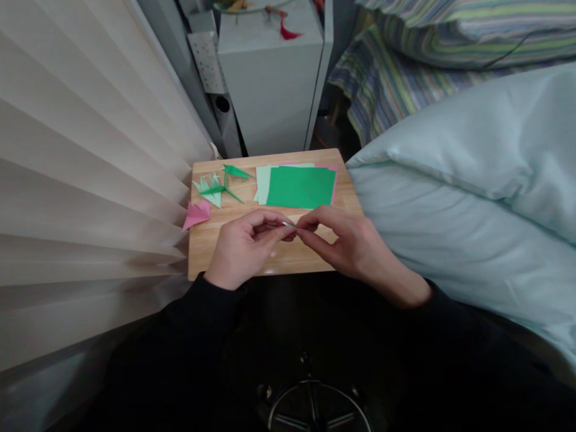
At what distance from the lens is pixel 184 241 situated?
429 mm

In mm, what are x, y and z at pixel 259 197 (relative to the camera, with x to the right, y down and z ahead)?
(-71, -59, 460)

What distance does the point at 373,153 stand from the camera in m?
0.432

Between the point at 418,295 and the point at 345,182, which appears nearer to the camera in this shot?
the point at 418,295

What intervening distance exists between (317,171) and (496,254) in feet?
1.221

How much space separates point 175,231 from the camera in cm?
40.9

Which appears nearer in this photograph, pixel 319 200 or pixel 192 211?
pixel 192 211

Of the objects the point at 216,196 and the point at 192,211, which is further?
the point at 216,196

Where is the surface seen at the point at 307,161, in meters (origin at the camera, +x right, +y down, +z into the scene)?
(0.050, -0.190, 0.510)

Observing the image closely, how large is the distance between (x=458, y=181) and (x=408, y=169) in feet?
0.319

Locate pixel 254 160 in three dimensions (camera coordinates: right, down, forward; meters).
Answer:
(-0.092, -0.200, 0.510)

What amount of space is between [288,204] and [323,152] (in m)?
0.219

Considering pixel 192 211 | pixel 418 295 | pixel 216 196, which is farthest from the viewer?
pixel 216 196

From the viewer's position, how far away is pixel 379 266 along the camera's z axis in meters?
0.197

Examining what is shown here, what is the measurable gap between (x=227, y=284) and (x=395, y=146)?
417 mm

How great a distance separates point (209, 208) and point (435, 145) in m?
0.462

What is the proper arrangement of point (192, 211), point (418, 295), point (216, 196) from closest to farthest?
1. point (418, 295)
2. point (192, 211)
3. point (216, 196)

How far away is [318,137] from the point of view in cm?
103.7

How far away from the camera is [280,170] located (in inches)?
19.66

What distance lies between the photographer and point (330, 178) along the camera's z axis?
49.1cm

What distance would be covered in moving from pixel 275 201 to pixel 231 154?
0.555m

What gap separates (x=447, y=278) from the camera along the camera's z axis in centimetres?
35.4

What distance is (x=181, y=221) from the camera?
17.04 inches
